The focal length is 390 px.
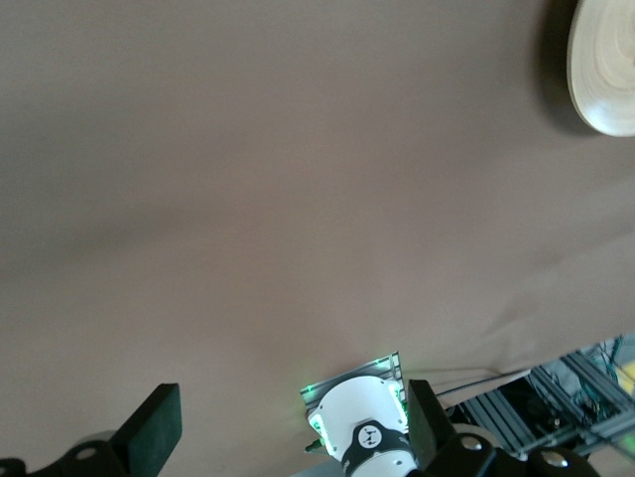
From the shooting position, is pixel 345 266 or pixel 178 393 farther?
pixel 345 266

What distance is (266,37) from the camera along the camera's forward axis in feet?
1.29

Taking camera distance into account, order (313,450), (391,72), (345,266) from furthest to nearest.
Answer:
(313,450)
(345,266)
(391,72)

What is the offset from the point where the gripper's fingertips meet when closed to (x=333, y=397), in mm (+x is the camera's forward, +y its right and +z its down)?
(537, 35, 221)

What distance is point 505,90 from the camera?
50.3 cm

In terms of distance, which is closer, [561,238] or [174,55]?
[174,55]

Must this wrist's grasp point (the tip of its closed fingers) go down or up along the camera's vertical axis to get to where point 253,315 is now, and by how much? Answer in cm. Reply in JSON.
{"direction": "down", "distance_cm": 4.7}

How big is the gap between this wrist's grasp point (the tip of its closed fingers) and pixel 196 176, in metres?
0.34

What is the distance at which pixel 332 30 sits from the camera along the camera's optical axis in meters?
0.41

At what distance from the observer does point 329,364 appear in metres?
0.69

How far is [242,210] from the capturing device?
0.49 metres

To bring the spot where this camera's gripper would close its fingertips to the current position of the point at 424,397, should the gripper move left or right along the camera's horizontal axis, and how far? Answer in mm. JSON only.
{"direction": "right", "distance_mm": 46}

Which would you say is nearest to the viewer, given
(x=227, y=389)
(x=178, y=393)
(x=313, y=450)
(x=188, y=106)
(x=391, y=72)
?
(x=178, y=393)

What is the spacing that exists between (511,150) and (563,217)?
196 millimetres

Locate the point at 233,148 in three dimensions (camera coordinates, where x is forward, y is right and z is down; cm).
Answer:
(44.4, -10.0, -10.9)

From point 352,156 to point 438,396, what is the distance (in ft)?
2.02

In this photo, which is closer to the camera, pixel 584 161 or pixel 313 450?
pixel 584 161

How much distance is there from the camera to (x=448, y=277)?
65.9 centimetres

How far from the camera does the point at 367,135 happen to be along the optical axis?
0.48m

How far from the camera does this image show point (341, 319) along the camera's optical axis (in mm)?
638

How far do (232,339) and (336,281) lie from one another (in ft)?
0.60

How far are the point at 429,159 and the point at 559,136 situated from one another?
0.707 feet

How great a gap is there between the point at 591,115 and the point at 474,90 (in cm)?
17.5

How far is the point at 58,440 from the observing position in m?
0.60

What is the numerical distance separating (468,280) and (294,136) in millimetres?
413

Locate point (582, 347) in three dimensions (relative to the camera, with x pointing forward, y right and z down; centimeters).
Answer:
(91.7, 63.2, 25.1)

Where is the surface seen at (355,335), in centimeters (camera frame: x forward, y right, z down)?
(66.8, 6.1, 16.1)
